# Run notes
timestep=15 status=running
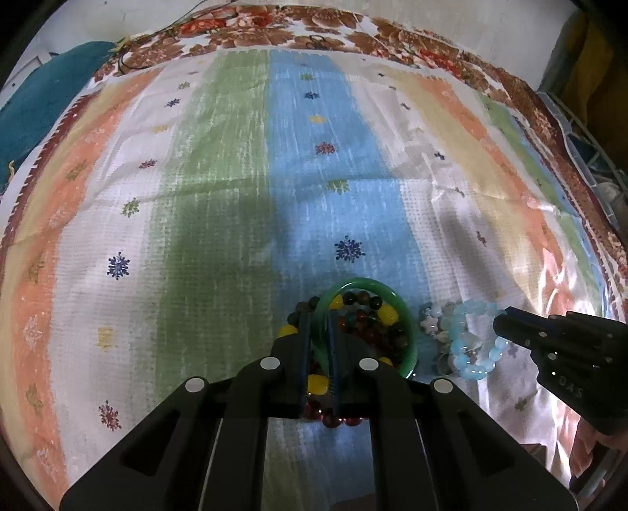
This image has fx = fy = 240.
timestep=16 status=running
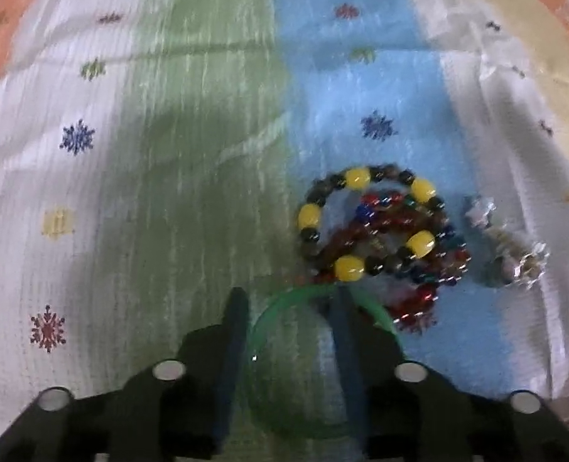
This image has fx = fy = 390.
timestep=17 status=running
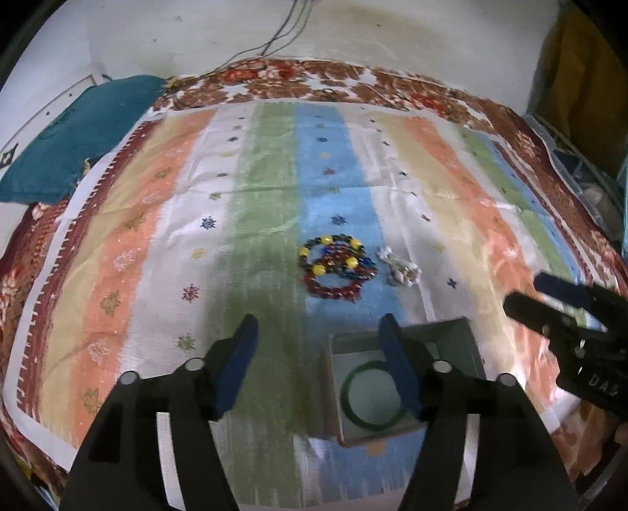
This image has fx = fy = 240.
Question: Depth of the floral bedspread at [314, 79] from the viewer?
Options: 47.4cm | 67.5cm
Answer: 67.5cm

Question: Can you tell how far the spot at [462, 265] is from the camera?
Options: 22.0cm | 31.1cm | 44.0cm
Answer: 31.1cm

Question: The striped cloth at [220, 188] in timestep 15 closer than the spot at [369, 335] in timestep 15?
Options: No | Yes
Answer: No

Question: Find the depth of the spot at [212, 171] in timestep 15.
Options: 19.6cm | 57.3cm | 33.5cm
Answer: 19.6cm

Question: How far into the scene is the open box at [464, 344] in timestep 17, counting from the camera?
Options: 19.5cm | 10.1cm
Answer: 19.5cm

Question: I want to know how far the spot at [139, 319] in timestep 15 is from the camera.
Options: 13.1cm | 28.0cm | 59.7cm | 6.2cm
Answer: 13.1cm

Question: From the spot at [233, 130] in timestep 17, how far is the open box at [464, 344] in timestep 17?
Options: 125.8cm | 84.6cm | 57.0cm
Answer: 57.0cm

